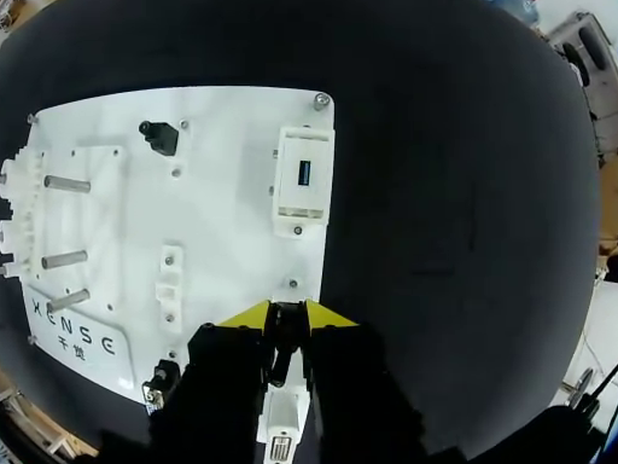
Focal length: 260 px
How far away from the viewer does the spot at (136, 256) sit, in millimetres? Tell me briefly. Measured from the camera, the spot at (136, 256) is 140 millimetres away.
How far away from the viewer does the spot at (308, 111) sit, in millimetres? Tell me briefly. Measured from the camera, the spot at (308, 111) is 144 millimetres away.
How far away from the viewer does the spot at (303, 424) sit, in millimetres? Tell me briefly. Measured from the camera, the spot at (303, 424) is 158 millimetres away.
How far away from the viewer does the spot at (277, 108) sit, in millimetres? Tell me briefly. Measured from the camera, the spot at (277, 108) is 143 millimetres away.
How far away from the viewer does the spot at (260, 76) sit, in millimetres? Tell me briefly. Measured from the camera, the spot at (260, 76) is 147 millimetres away.
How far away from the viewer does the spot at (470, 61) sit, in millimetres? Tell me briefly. Measured from the camera, the spot at (470, 61) is 157 millimetres away.
